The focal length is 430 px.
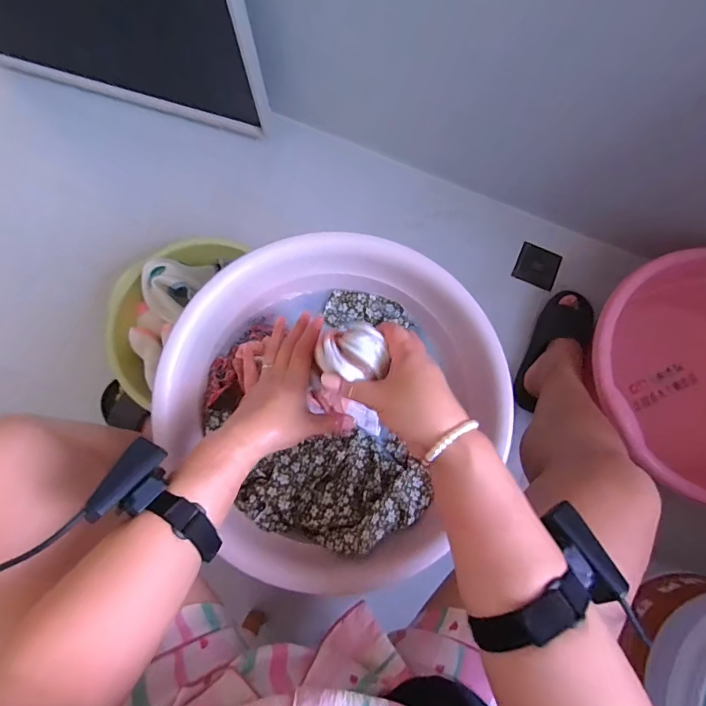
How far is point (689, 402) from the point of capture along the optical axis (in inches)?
45.04

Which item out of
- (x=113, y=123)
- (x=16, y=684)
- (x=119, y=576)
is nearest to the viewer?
(x=16, y=684)

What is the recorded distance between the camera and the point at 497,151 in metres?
0.993

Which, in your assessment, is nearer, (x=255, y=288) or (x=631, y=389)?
(x=255, y=288)

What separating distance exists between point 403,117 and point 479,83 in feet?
0.608

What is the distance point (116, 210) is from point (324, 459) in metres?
1.319

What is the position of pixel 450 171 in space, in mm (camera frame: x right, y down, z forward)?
(241, -448, 1053)

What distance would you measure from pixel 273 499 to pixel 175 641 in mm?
155

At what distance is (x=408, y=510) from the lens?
491mm

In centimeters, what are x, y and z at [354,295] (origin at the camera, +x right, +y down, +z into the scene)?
(0.2, -8.0, 59.4)

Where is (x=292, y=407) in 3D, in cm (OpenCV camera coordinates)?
(-6.2, 5.5, 43.5)

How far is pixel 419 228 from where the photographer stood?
1.132 m

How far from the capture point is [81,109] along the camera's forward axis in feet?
4.036

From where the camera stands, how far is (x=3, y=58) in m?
1.073

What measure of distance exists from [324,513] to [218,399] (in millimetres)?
186

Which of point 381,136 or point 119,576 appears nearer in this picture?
point 119,576

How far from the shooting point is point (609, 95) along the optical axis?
0.838 m

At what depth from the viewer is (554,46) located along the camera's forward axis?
872 millimetres

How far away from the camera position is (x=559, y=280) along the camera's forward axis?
0.986 m

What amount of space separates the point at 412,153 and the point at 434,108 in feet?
0.355

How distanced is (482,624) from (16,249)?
1526 mm

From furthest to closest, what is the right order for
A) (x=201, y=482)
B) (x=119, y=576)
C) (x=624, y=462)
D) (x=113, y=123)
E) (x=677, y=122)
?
1. (x=113, y=123)
2. (x=677, y=122)
3. (x=624, y=462)
4. (x=201, y=482)
5. (x=119, y=576)

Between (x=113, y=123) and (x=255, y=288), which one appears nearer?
(x=255, y=288)
